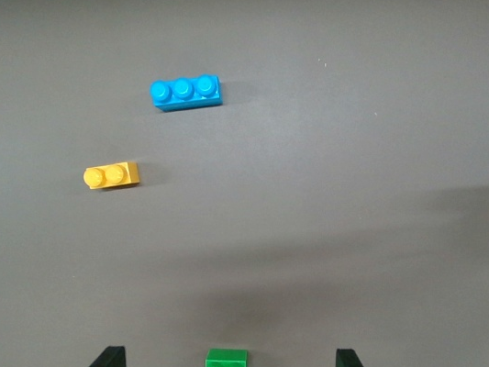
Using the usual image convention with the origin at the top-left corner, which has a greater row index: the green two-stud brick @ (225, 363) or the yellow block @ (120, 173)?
the green two-stud brick
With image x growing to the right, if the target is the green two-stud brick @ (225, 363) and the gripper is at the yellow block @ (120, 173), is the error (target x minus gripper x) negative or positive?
positive
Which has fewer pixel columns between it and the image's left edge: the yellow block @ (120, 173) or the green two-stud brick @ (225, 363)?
the yellow block
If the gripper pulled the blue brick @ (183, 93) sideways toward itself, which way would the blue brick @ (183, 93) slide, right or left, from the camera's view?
right
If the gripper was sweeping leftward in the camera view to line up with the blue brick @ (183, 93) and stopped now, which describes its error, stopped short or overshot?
stopped short
